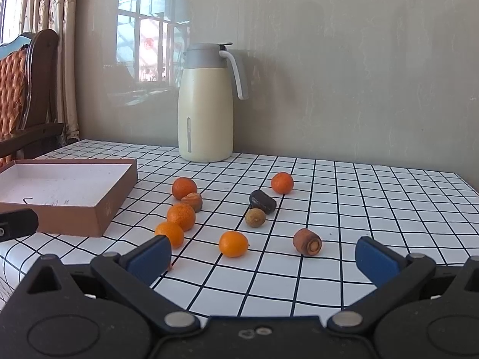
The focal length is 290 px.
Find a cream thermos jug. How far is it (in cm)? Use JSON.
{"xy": [204, 95], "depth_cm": 60.2}
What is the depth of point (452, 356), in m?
0.04
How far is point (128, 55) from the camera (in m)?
0.75
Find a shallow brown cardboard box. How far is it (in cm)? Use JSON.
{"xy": [68, 221], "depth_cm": 32.0}
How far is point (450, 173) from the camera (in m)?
0.63
